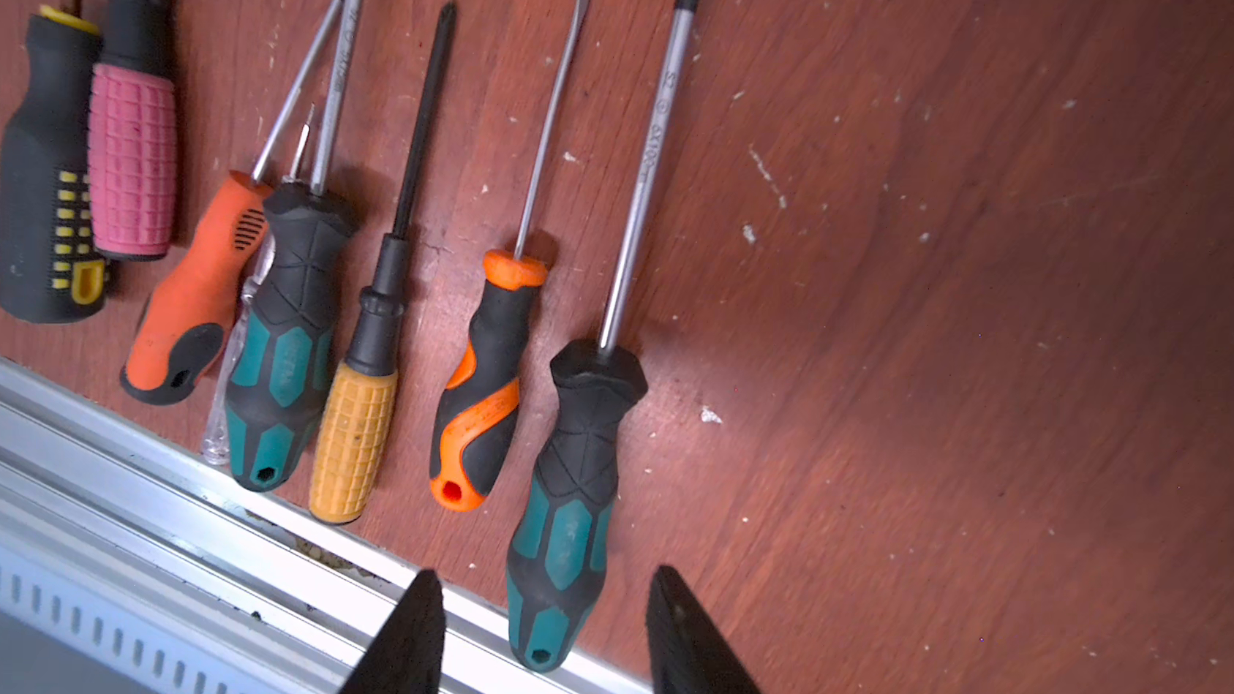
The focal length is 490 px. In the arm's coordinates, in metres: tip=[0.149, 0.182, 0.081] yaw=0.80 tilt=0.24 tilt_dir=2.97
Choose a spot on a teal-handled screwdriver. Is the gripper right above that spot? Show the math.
Teal-handled screwdriver: pixel (572, 496)
Going straight down, the gripper lands at: (584, 456)
Offset right in the picture ~ -0.004 m
Offset up in the picture ~ -0.012 m
Picture right, in the arm's axes = (cos(yaw), sin(yaw)) = (cos(0.80), sin(0.80)) = (0.697, 0.717)
Picture up, in the arm's axes = (-sin(yaw), cos(yaw)) = (-0.717, 0.697)
Move = offset right * picture right + offset up * picture up = -0.004 * (0.697, 0.717) + (-0.012) * (-0.717, 0.697) = (0.006, -0.011) m
Target = tip + move = (0.149, 0.182) + (0.006, -0.011) = (0.155, 0.171) m
Distance to move = sqrt(0.006**2 + (-0.011)**2) = 0.013 m
Lined up (within 0.02 m)? 0.013 < 0.02, so yes
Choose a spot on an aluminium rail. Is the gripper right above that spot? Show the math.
Aluminium rail: pixel (100, 419)
Going straight down, the gripper lands at: (584, 456)
Offset right in the picture ~ -0.201 m
Offset up in the picture ~ -0.015 m (as if seen from straight overhead; perspective puts the point's pixel above the landing spot)
Picture right, in the arm's axes = (cos(yaw), sin(yaw)) = (cos(0.80), sin(0.80)) = (0.697, 0.717)
Picture up, in the arm's axes = (-sin(yaw), cos(yaw)) = (-0.717, 0.697)
Move = offset right * picture right + offset up * picture up = -0.201 * (0.697, 0.717) + (-0.015) * (-0.717, 0.697) = (-0.129, -0.155) m
Target = tip + move = (0.149, 0.182) + (-0.129, -0.155) = (0.020, 0.027) m
Distance to move = sqrt((-0.129)**2 + (-0.155)**2) = 0.202 m
Lined up (within 0.02 m)? 0.202 >= 0.02, so no
